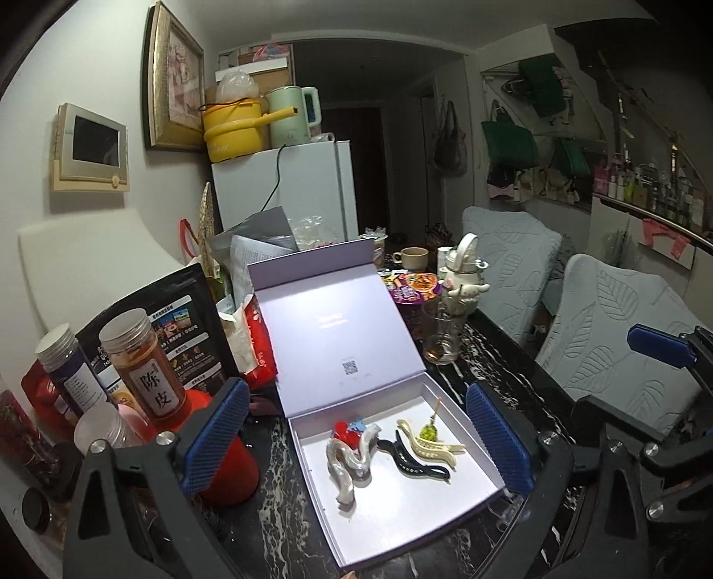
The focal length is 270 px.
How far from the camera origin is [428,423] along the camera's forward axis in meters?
0.381

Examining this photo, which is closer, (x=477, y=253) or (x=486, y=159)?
(x=477, y=253)

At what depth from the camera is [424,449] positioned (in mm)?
322

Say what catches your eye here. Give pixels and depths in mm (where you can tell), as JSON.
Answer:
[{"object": "orange-brown fill", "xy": [143, 365], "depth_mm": 190}, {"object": "purple-labelled jar", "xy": [71, 370]}, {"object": "small red clip", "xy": [346, 433], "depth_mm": 350}, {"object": "black pouch", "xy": [178, 321], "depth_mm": 300}, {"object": "green-beaded hair stick", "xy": [429, 428], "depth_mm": 344}, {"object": "red container", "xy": [226, 465]}]

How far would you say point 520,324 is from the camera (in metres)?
0.698

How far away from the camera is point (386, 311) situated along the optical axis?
0.456 metres

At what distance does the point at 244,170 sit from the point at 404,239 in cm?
290.2

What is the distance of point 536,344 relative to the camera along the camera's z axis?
1.482 metres

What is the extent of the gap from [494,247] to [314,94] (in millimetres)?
874

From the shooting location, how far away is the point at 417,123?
8.666 ft

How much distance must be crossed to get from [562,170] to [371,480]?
255.9 cm

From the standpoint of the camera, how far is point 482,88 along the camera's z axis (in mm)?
1363

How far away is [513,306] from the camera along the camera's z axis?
2.390 feet

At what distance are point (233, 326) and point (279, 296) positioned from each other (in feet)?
0.307

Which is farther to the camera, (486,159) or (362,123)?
(362,123)

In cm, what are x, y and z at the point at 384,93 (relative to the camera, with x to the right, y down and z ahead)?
(38.6, -271.9, 281.1)

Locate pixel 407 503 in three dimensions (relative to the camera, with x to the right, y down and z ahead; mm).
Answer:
(66, 254, 270)

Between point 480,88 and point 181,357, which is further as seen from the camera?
point 480,88
